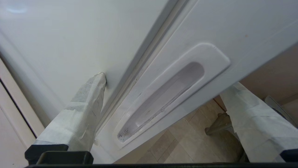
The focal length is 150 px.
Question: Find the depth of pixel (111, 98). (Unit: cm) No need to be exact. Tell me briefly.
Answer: Pixel (111, 98) is at a depth of 15 cm.

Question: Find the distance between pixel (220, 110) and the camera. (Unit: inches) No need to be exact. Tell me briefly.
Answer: The z-distance from the camera to pixel (220, 110) is 76 in.

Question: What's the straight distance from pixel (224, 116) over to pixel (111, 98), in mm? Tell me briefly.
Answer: The actual distance between pixel (224, 116) and pixel (111, 98) is close to 1814 mm.

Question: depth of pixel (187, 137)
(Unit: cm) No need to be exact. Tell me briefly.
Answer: The distance from the camera to pixel (187, 137) is 148 cm.

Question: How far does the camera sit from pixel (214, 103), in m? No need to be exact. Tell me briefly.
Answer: From the lens, pixel (214, 103) is about 1.95 m away.

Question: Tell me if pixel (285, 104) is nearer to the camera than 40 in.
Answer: No.

